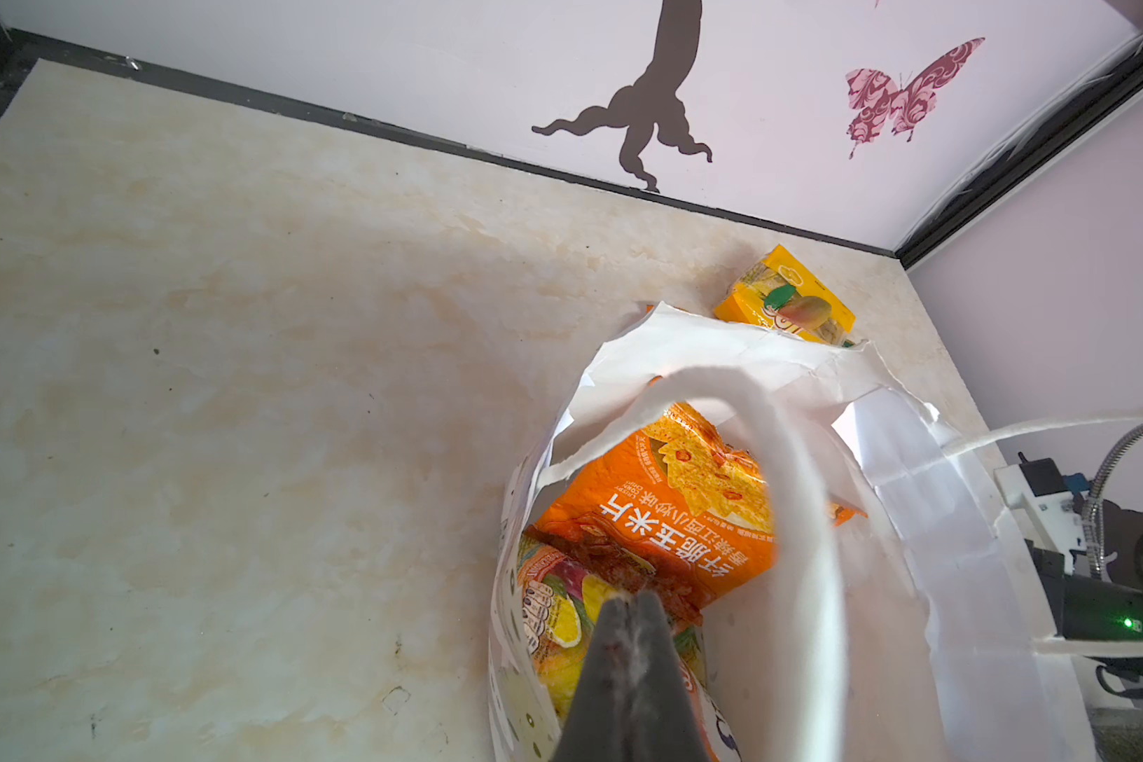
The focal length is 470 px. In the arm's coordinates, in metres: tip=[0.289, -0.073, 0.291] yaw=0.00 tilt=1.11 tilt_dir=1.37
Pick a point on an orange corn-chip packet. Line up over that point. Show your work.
Orange corn-chip packet: at (662, 515)
Spot straight below the gripper: (460, 685)
Offset right in the image ≈ 0.082 m
Offset up in the image ≈ 0.073 m
Image right, in the arm's axes = (cos(yaw), sin(yaw)) = (cos(0.00), sin(0.00)) = (1.000, 0.000)
Image up, in the arm's axes = (-sin(yaw), cos(yaw)) = (0.000, 1.000)
Move = offset right × image right + offset up × image up = 0.082 × (1.000, 0.000) + 0.073 × (0.000, 1.000) = (0.082, 0.073) m
Target = tip + move = (0.289, -0.073) + (0.082, 0.073) = (0.371, 0.000) m
Distance to move = √(0.082² + 0.073²) = 0.110 m
Already lined up (within 0.02 m)? 0.110 ≥ 0.02, so no
